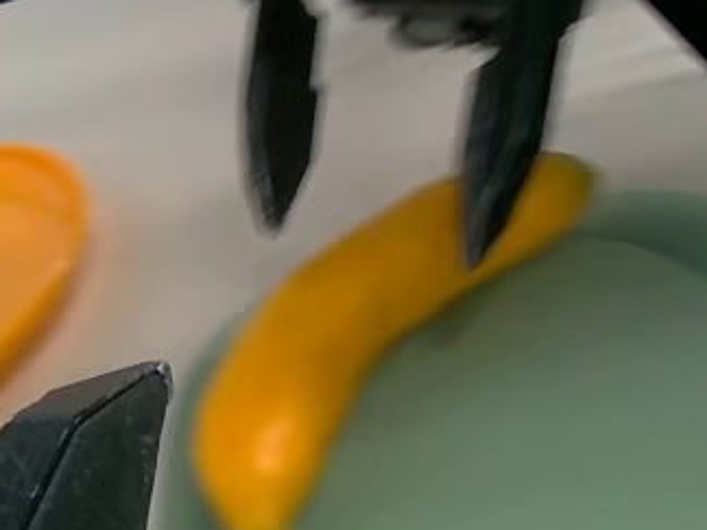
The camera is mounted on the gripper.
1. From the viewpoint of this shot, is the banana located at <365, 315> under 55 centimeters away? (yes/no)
Yes
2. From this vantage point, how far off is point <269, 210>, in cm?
By my estimate, point <269, 210> is 26.4 centimeters from the camera.
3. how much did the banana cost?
i can't tell what the banana cost from a photo.
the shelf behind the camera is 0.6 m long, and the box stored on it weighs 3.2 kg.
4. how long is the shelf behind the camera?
0.6 m long
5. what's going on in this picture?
a yellow banana rests over the rim of a green dish on a pale surface, with dark gripper fingers around it and part of an orange item at the left.
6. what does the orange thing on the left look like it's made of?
it looks like it's made of plastic.
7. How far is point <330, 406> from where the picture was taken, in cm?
Point <330, 406> lies at roughly 23.5 centimeters from the camera.
